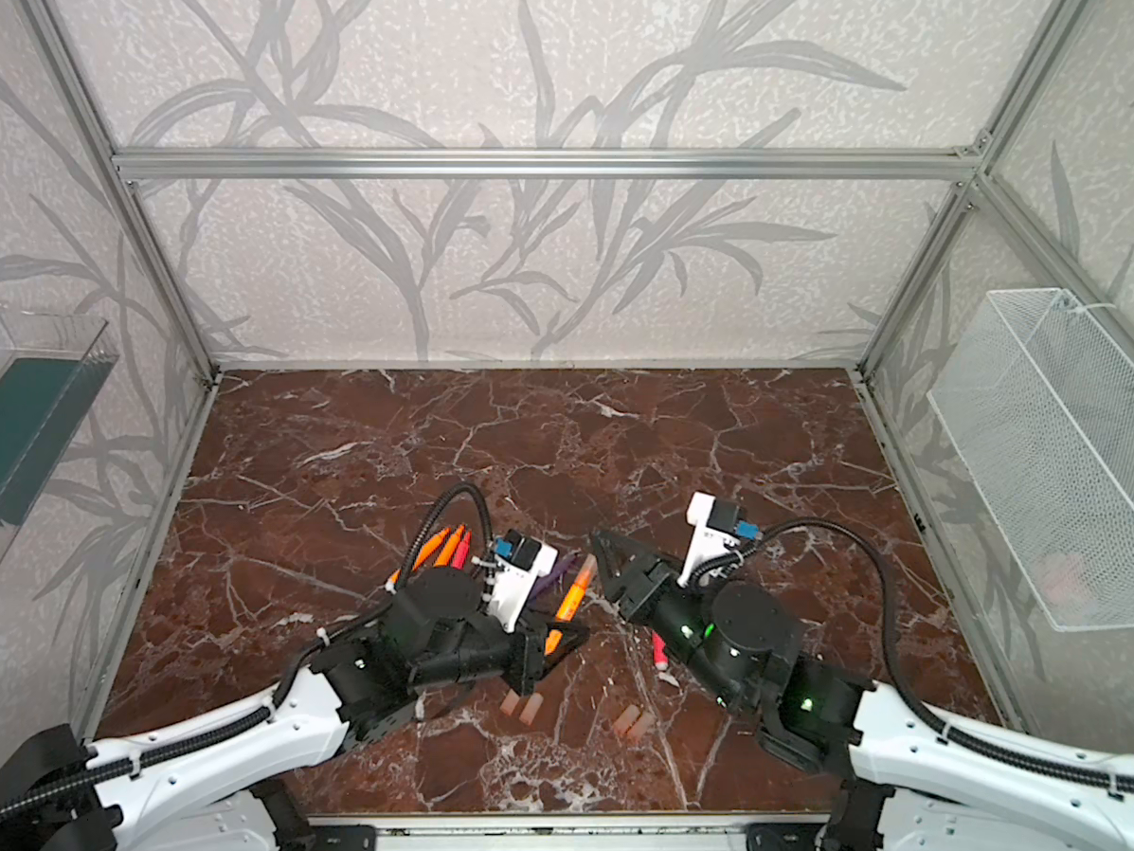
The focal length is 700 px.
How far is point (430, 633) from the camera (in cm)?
59.5
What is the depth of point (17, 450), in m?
0.64
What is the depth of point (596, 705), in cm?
86.6
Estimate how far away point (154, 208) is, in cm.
103.0
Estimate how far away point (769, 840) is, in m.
0.76
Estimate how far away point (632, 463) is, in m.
1.11
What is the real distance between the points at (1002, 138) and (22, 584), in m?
1.36
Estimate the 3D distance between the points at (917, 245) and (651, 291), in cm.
41.2
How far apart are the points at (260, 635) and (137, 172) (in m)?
0.65
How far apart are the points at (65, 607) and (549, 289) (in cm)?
83.0
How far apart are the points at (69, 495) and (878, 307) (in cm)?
127.3
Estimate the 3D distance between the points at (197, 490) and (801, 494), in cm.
93.1
